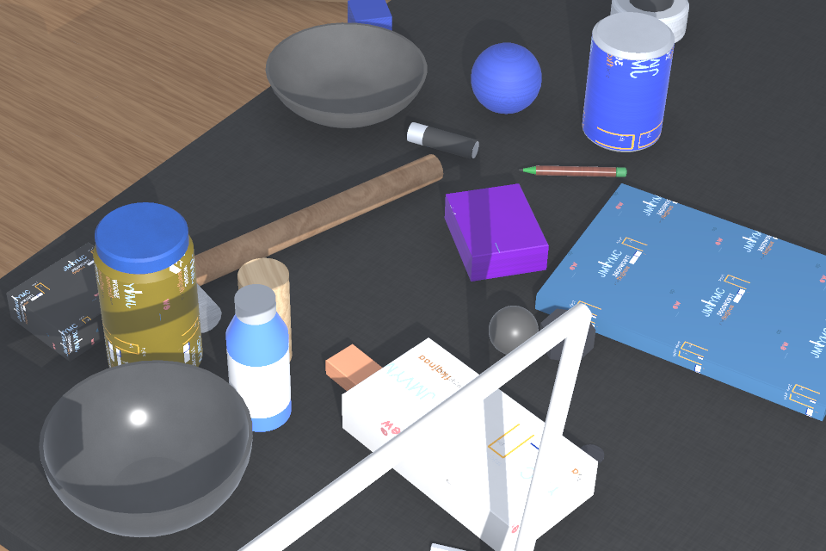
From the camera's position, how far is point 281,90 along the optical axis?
1.569m

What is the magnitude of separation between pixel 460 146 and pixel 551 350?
0.268 m

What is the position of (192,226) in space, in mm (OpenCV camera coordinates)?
(-192, -42, 1451)

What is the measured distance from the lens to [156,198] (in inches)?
58.24

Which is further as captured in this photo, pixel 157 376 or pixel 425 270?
pixel 425 270

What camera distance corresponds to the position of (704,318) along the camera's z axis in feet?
4.443

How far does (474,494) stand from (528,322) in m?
0.187

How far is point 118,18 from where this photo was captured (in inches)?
116.92

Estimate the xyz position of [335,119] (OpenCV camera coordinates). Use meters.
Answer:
(-0.071, -0.142, 1.514)

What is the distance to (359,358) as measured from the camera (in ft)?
4.301

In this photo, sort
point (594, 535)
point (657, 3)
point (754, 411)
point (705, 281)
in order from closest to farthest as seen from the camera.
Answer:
1. point (594, 535)
2. point (754, 411)
3. point (705, 281)
4. point (657, 3)

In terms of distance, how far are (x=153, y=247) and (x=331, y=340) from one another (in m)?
0.192

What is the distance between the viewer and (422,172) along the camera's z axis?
4.856ft

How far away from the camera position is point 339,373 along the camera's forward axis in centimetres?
130.2

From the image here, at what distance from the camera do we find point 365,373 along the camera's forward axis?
1.299 metres

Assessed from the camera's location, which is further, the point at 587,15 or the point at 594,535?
the point at 587,15

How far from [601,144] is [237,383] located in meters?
0.470
